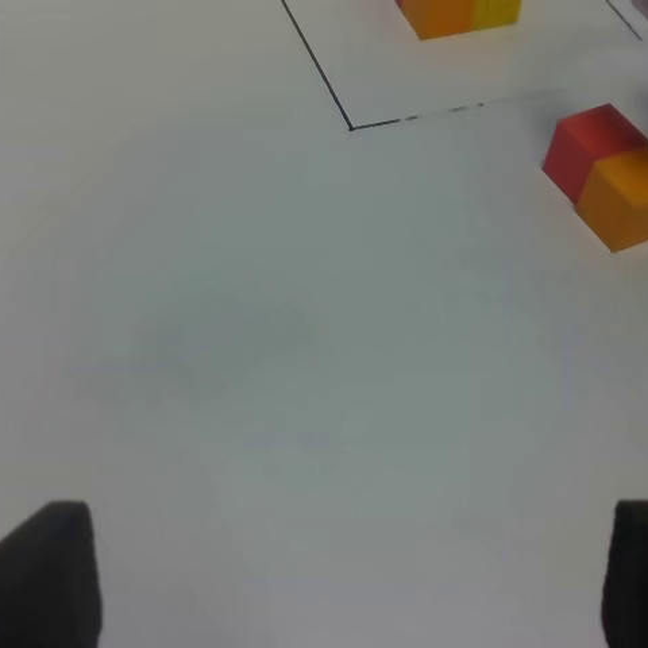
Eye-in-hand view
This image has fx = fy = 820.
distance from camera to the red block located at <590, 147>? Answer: Roughly 47.4 cm.
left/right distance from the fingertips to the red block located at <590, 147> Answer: Best guess: 14.5 cm to the right.
